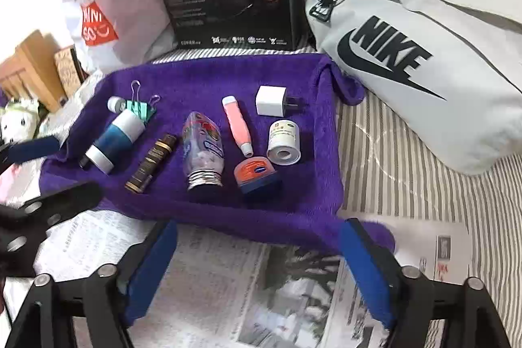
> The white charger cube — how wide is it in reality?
The width across the white charger cube works out to 2.9 cm.
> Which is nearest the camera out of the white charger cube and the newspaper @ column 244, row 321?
The white charger cube and the newspaper @ column 244, row 321 differ in depth, and the closer of them is the newspaper.
